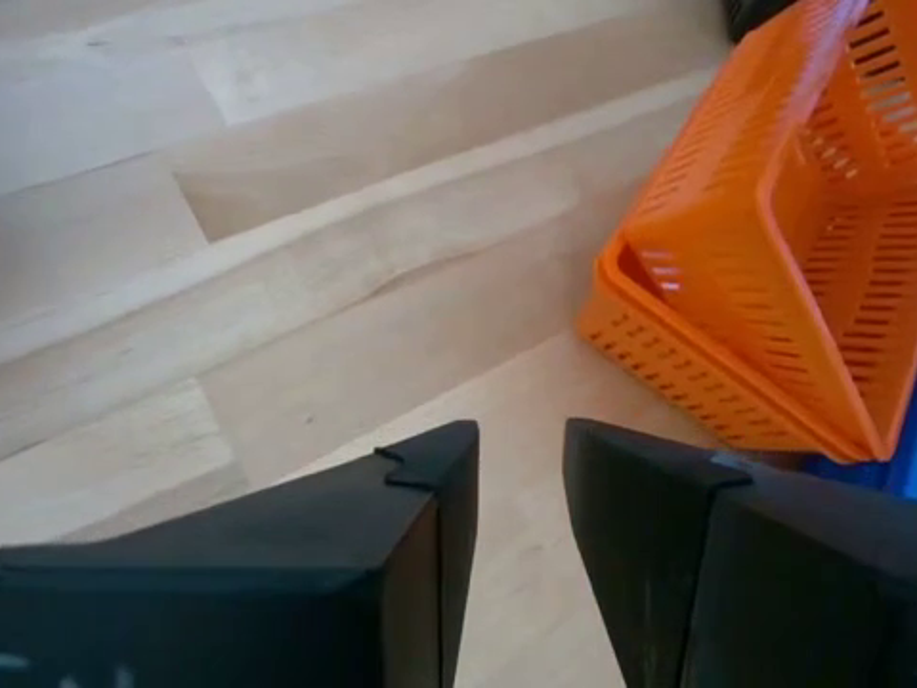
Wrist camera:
Q: Tapping the orange basket at pixel (x=795, y=218) on its right edge sends it which way, toward the centre or away from the centre of the image?
A: toward the centre
Q: A hand reaching in from which edge of the photo is more likely to knock the orange basket at pixel (x=795, y=218), right or left?
A: right
